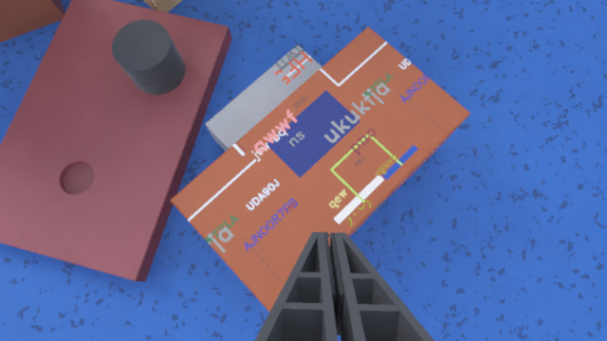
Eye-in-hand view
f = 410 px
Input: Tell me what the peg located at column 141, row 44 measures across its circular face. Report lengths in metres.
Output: 0.032
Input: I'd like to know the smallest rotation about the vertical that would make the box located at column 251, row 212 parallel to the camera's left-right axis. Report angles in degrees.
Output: 44
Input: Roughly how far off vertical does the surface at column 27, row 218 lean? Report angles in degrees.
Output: 90
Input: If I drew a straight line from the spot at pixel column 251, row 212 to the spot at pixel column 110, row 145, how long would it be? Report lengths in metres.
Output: 0.106
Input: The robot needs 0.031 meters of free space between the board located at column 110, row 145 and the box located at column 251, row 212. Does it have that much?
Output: Nope.
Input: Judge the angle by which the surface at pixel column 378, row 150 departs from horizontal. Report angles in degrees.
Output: 0
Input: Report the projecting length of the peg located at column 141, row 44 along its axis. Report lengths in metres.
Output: 0.028
